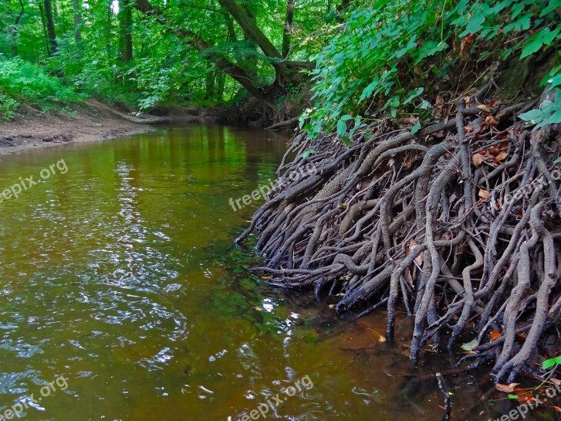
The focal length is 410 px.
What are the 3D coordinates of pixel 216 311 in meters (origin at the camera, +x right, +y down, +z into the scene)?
(-0.51, 0.81, 3.28)

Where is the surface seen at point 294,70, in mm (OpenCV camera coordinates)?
(616, -6140, 17829)

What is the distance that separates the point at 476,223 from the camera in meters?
3.14

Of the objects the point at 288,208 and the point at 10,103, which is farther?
the point at 10,103

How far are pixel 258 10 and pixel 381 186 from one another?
17.0 metres

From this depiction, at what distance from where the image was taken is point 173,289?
12.0 feet

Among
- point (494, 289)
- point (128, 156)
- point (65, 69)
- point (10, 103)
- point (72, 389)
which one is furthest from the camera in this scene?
point (65, 69)

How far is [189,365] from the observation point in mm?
2585

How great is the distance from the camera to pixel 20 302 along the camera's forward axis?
11.1 feet

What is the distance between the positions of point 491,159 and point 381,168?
106 centimetres

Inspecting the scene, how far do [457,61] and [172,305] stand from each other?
11.0 ft

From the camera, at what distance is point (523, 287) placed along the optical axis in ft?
8.12

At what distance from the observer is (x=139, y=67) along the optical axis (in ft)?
43.3

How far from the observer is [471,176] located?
320 cm

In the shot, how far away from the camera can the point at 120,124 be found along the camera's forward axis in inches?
766

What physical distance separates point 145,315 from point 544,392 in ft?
8.86

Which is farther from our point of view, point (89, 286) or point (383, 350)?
point (89, 286)

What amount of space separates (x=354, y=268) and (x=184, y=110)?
97.3 ft

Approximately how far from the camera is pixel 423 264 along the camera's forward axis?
10.1ft

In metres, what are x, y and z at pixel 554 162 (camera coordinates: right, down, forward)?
(1.68, -0.29, 2.46)

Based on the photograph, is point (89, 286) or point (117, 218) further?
point (117, 218)

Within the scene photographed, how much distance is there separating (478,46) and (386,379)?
2.90 m

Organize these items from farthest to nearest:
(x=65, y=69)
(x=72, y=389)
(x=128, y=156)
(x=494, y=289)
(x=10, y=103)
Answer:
(x=65, y=69) → (x=10, y=103) → (x=128, y=156) → (x=494, y=289) → (x=72, y=389)
